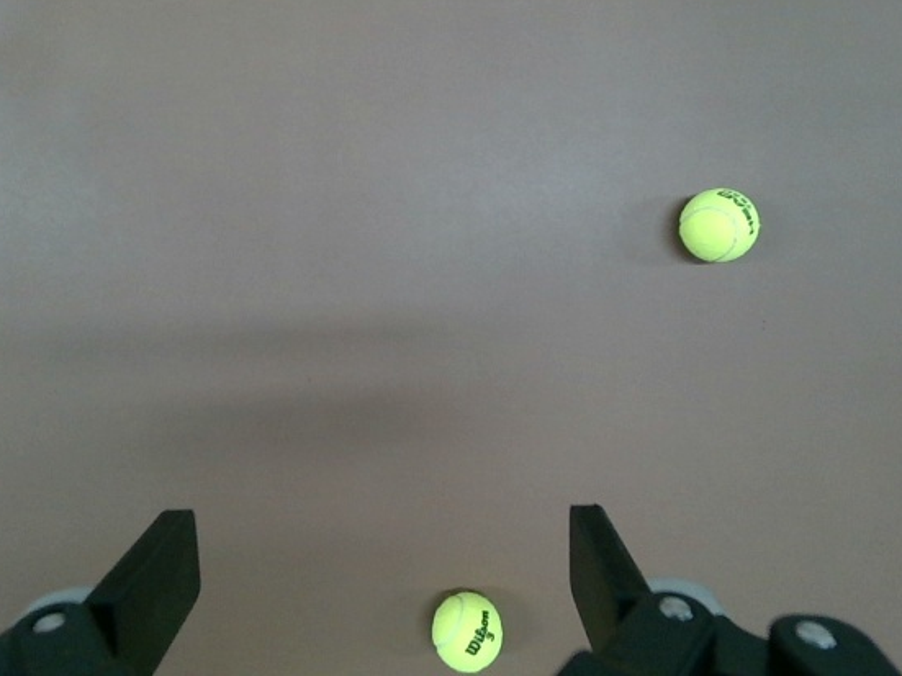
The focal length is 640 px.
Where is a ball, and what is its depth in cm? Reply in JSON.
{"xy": [719, 218], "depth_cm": 54.9}
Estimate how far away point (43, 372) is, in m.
0.635
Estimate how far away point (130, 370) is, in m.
0.632
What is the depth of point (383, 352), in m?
0.623
